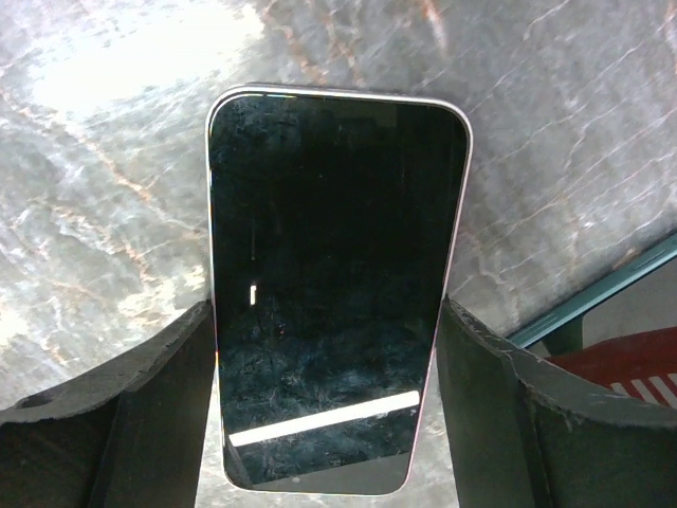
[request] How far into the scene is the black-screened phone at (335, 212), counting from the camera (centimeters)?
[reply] 13.0
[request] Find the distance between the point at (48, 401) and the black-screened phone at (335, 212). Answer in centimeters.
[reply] 8.2
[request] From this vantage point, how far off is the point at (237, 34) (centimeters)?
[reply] 11.5
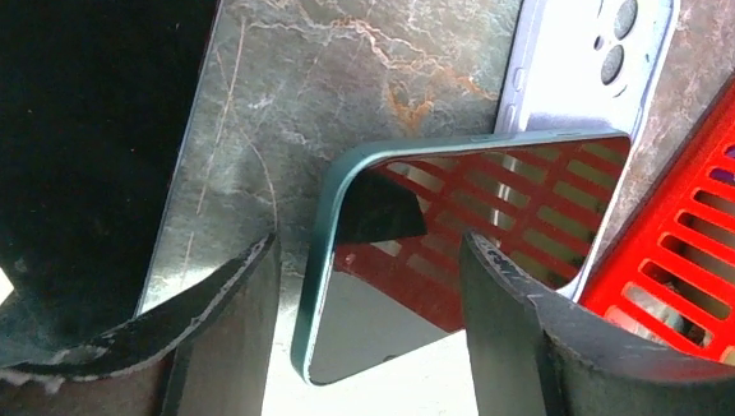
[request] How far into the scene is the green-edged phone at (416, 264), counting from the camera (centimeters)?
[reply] 16.0
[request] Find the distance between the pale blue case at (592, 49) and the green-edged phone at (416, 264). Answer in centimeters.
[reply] 10.4
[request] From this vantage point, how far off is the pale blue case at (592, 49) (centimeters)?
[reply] 19.3
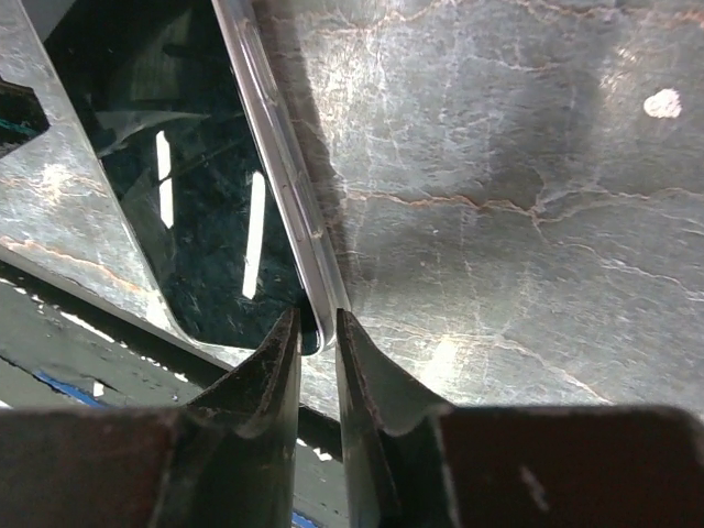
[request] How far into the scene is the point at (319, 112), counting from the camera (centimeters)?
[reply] 13.3
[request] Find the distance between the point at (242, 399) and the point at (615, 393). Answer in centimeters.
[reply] 12.1
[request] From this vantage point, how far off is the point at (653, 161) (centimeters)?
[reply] 11.3
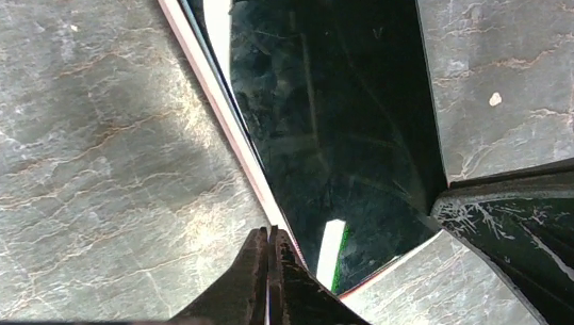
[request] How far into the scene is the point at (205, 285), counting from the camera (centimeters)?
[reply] 17.6
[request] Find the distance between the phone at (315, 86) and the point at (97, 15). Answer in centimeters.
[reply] 7.1
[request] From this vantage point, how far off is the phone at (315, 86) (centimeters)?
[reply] 15.8
